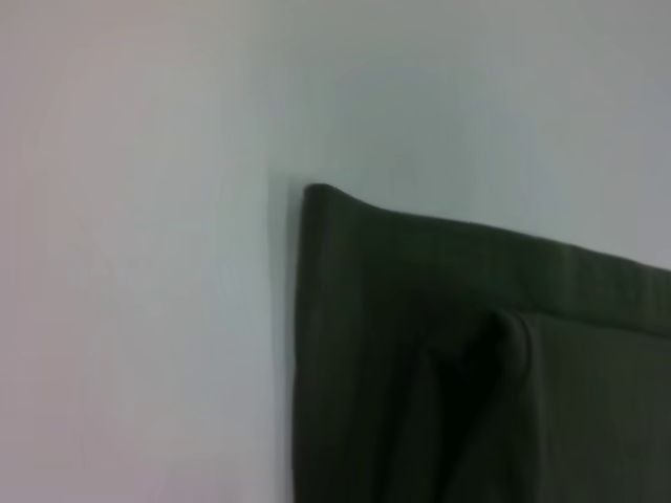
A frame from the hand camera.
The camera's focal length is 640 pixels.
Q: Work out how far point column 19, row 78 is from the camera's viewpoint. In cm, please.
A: 19.0 cm.
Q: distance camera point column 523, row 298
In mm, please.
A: 280 mm.
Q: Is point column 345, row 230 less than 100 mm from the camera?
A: No.
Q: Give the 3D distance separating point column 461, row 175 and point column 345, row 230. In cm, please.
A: 7.3 cm.
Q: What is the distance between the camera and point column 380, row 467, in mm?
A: 223 mm.
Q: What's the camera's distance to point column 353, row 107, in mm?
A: 258 mm.
